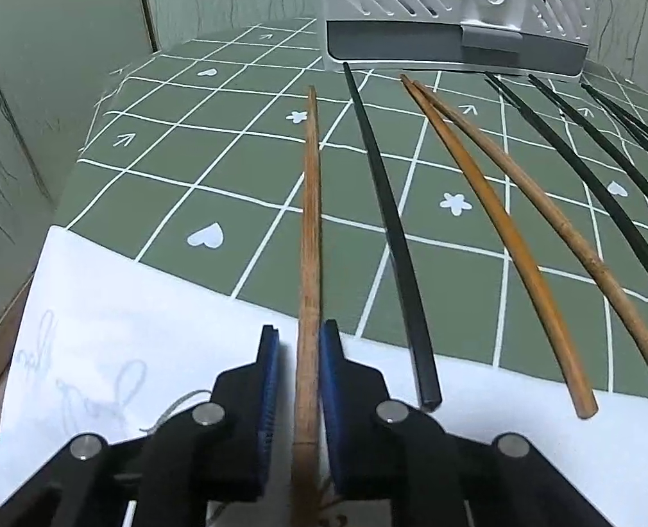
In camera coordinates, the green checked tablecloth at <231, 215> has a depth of 16.9 centimetres.
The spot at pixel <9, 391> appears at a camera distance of 12.1 centimetres.
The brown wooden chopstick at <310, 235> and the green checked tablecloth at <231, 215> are 3.8 centimetres apart.
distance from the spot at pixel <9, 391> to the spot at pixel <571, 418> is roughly 21.5 centimetres
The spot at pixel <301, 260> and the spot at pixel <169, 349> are 5.9 centimetres apart.
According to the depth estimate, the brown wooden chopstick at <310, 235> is 15.9 centimetres from the camera.
